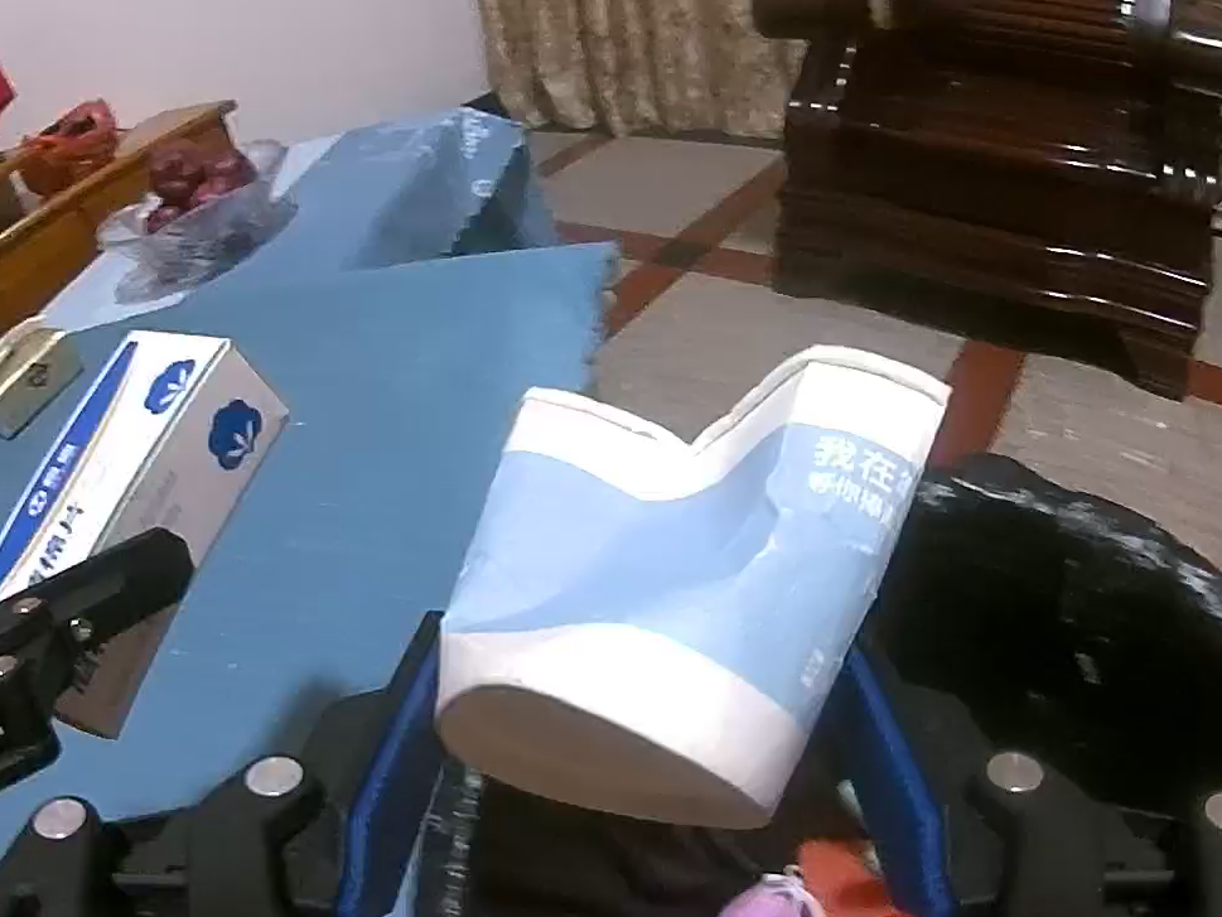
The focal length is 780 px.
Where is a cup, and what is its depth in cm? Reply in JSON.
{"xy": [694, 577], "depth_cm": 9.5}
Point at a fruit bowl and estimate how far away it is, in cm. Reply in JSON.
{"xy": [201, 193], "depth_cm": 75.6}
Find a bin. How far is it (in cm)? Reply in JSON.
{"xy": [1212, 647], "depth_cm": 24.0}
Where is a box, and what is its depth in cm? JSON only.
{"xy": [135, 447], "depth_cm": 15.8}
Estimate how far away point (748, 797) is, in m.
0.08
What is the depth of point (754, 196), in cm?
186.3
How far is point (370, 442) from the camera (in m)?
0.47
